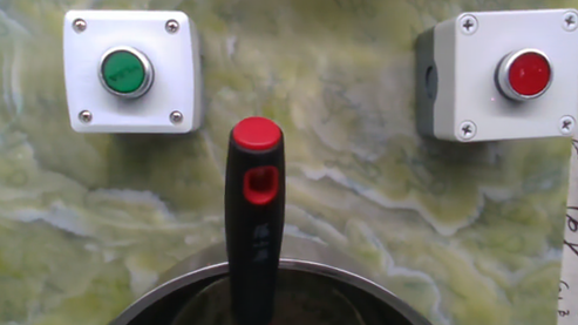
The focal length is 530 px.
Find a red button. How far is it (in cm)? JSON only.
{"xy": [530, 70], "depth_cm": 29.7}
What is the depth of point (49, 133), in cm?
38.4
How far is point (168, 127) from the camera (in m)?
0.32
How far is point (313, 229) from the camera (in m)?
0.41
